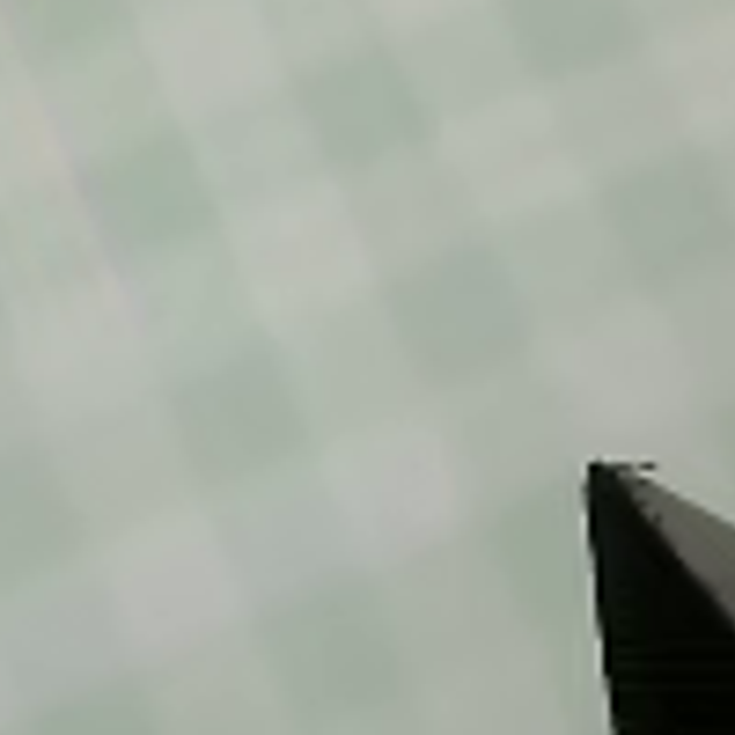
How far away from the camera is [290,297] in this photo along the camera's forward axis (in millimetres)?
579

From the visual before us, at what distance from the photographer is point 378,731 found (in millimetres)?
547

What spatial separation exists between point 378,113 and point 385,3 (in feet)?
0.132

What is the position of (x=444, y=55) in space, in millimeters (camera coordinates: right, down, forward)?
(26, -106, 598)

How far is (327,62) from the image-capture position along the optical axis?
1.957ft

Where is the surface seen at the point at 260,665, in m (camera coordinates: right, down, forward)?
(-0.033, 0.092, 0.552)

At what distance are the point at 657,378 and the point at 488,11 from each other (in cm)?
13.8

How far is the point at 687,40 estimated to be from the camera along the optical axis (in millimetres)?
599

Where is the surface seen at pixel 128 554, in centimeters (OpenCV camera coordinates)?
(-7.5, 5.9, 56.0)

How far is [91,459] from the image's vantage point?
566mm

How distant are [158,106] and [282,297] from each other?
80 millimetres

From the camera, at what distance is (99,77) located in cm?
59.5

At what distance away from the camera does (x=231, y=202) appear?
1.922 feet

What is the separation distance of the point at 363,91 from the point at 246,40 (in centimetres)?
4.4

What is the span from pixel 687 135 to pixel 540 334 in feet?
0.279

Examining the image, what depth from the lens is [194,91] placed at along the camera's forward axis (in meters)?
0.594

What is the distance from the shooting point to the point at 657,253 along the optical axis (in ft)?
1.914
